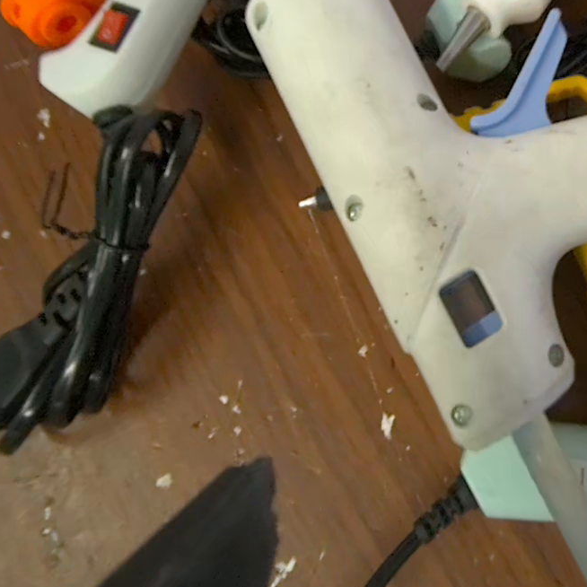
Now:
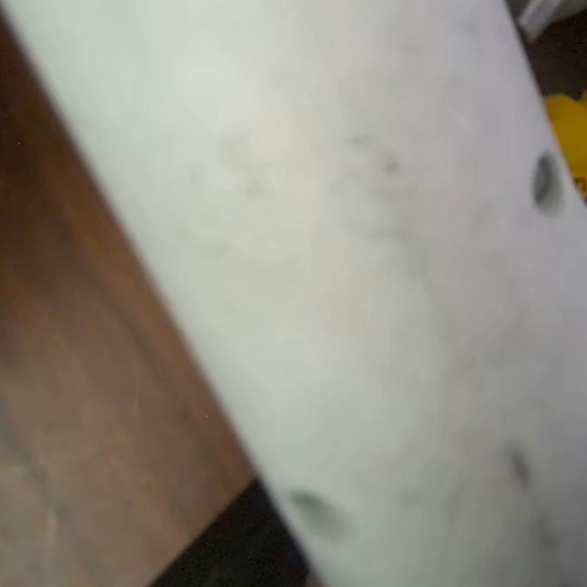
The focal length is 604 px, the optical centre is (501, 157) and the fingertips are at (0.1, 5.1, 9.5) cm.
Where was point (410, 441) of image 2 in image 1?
[376, 164]
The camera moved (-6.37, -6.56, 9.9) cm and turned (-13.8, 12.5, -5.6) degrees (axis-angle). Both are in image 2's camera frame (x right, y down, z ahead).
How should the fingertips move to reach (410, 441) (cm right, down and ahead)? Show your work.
In image 1: (376, 164)
Lens distortion: small
Without the rotation = (376, 164) rotated by (13.8, -12.5, 5.6) degrees = (230, -10)
Shift in y = -10 − 441 = -451 px
Pixels from centre = -10 − 157 = -167 px
Depth = (focal length × move down − pixels from centre × move ahead) ÷ shift = (604 × (-6.56) − (-167) × 9.9) ÷ (-451) = (-3962.24 − (-1653.3)) ÷ (-451) = -2308.94 ÷ (-451) = 5.1 cm
Right of the camera = (x − centre x) × depth ÷ focal length = (410 − 501) × 5.1 ÷ 604 = -0.8 cm
Down from the camera = (y − centre y) × depth ÷ focal length = (441 − 157) × 5.1 ÷ 604 = 2.4 cm
From the fingertips = (right, down, depth) − fingertips = (-0.8, 2.4, 5.1) − (0.1, 5.1, 9.5) = (-0.9, -2.7, -4.4) cm
Between the fingers? no
